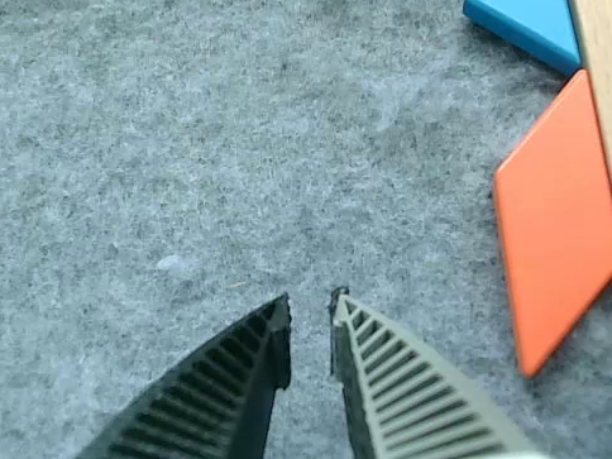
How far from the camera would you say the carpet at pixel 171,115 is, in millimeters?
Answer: The camera is 170 millimeters from the carpet at pixel 171,115.
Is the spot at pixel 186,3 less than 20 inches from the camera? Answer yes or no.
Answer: Yes
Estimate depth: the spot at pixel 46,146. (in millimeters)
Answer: Maybe 178 millimeters.
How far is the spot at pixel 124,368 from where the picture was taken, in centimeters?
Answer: Roughly 15.7 centimeters from the viewpoint.
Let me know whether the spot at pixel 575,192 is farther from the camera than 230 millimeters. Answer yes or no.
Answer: No
